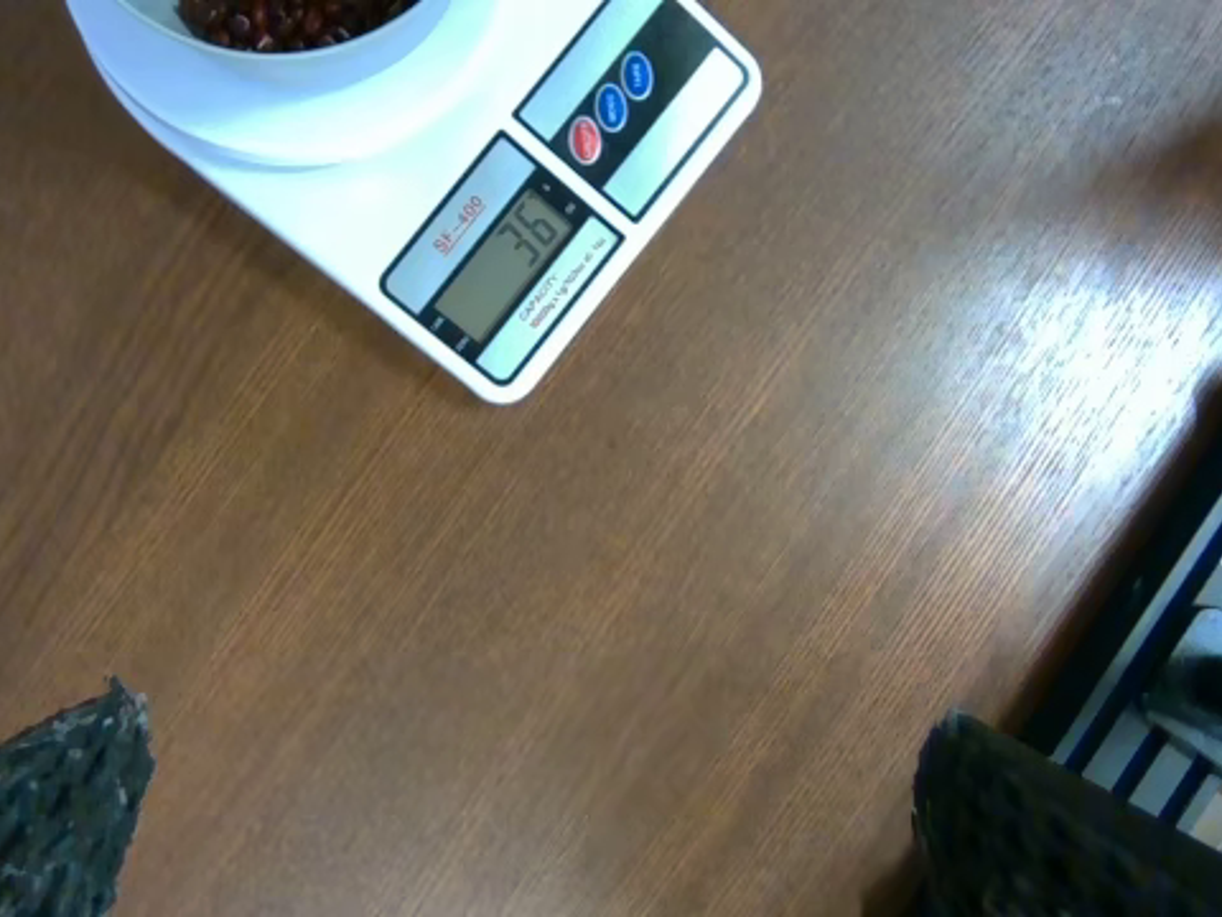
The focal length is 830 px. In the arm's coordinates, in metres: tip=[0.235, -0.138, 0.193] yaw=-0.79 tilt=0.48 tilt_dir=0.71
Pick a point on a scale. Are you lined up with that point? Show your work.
Scale: pixel (474, 179)
Going straight down, the gripper lands at: (522, 567)
Error right in the image ≈ -0.018 m
Error up in the image ≈ 0.133 m
Image right, in the arm's axes = (cos(yaw), sin(yaw)) = (cos(-0.79), sin(-0.79)) = (0.704, -0.710)
Image up, in the arm's axes = (-sin(yaw), cos(yaw)) = (0.710, 0.704)
Move = error right × image right + error up × image up = -0.018 × (0.704, -0.710) + 0.133 × (0.710, 0.704) = (0.082, 0.106) m
Goal = tip + move = (0.235, -0.138) + (0.082, 0.106) = (0.317, -0.032) m
Length of the move = √(0.082² + 0.106²) = 0.134 m
Lined up (within 0.02 m)? 0.134 ≥ 0.02, so no
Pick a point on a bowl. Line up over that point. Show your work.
Bowl: pixel (337, 64)
Going straight down, the gripper lands at: (522, 567)
Error right in the image ≈ -0.054 m
Error up in the image ≈ 0.147 m
Image right, in the arm's axes = (cos(yaw), sin(yaw)) = (cos(-0.79), sin(-0.79)) = (0.704, -0.710)
Image up, in the arm's axes = (-sin(yaw), cos(yaw)) = (0.710, 0.704)
Move = error right × image right + error up × image up = -0.054 × (0.704, -0.710) + 0.147 × (0.710, 0.704) = (0.066, 0.142) m
Goal = tip + move = (0.235, -0.138) + (0.066, 0.142) = (0.301, 0.004) m
Length of the move = √(0.066² + 0.142²) = 0.157 m
Already lined up (within 0.02 m)? 0.157 ≥ 0.02, so no
